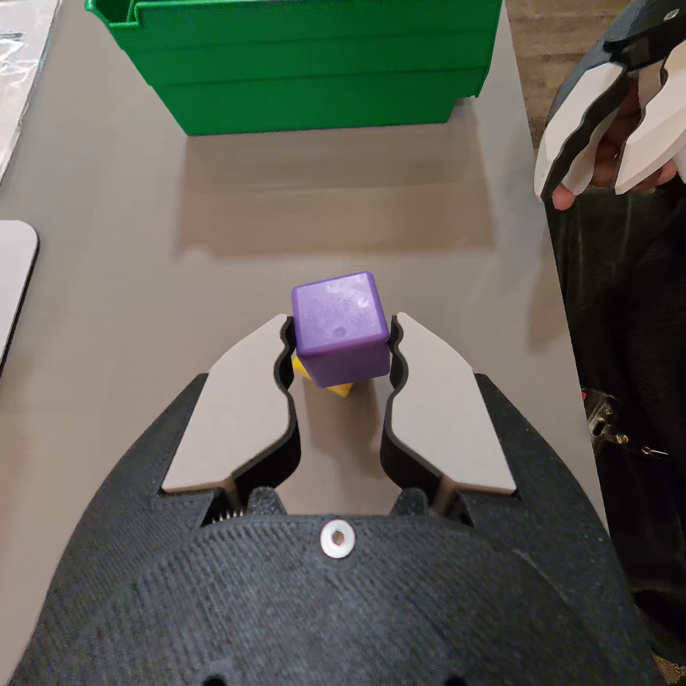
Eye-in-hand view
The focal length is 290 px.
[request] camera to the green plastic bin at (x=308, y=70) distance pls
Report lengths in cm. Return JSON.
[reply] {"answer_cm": 23.5}
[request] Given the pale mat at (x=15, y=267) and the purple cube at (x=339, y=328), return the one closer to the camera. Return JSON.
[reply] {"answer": "purple cube"}
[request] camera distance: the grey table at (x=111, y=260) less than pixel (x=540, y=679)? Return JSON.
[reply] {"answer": false}
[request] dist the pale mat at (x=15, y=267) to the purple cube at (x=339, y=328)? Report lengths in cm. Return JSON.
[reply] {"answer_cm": 32.8}
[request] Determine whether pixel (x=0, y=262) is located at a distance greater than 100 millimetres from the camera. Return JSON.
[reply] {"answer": true}
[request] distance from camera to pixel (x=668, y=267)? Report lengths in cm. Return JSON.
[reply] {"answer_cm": 24.9}
